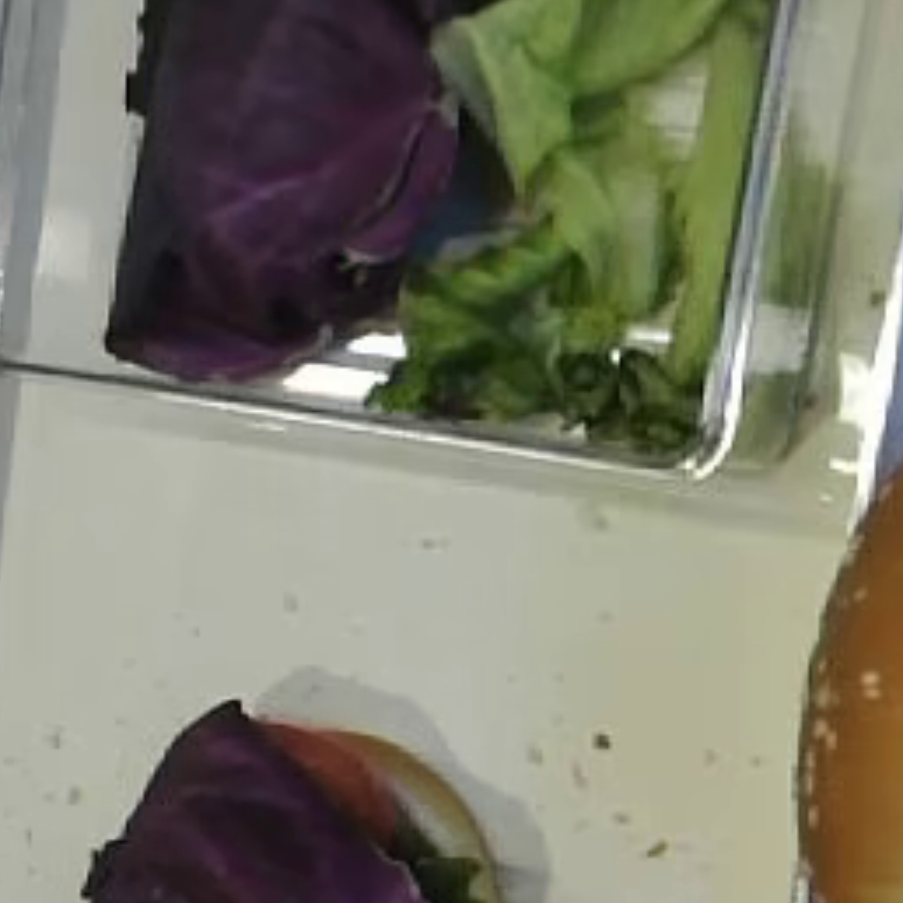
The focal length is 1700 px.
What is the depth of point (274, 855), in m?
0.359
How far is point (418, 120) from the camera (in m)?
0.354
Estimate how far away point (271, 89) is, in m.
0.380
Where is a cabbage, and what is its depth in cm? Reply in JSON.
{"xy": [295, 159], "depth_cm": 37.8}
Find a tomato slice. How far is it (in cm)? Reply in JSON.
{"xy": [348, 782], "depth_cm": 37.3}
